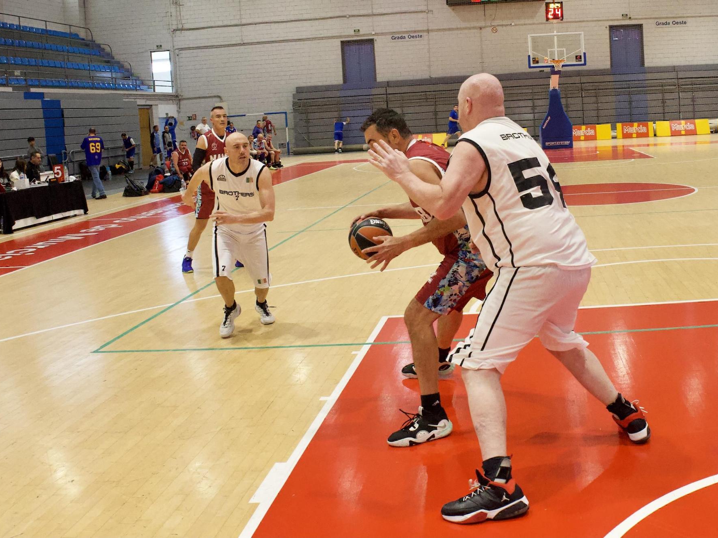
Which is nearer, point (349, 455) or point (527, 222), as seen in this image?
point (527, 222)

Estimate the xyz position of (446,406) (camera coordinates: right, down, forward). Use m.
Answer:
(0.53, 0.83, 4.44)

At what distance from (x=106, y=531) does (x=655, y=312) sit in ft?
14.6

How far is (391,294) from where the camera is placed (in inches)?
285

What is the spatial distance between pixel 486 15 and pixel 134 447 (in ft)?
95.6

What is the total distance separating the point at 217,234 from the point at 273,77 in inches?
1047

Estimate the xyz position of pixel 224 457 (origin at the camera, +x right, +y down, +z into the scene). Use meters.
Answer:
(-0.71, 1.00, 3.91)

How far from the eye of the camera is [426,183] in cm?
317

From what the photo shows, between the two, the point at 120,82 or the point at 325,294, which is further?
the point at 120,82

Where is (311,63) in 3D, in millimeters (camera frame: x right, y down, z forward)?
(-2014, -8759, 31455)

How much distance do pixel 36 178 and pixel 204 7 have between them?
18095mm

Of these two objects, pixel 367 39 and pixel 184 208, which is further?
pixel 367 39

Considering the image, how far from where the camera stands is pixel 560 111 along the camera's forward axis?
80.8ft

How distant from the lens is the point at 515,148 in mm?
3198

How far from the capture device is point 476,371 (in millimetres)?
3268

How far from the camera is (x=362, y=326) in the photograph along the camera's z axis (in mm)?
6219

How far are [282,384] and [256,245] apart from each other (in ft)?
5.75

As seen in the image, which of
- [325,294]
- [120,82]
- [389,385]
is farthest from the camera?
[120,82]

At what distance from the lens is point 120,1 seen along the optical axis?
31.4m

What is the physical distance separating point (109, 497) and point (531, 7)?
29.9 m

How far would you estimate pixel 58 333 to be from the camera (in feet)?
21.7

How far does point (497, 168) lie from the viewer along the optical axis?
10.3 ft

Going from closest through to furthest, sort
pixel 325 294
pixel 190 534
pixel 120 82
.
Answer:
pixel 190 534
pixel 325 294
pixel 120 82
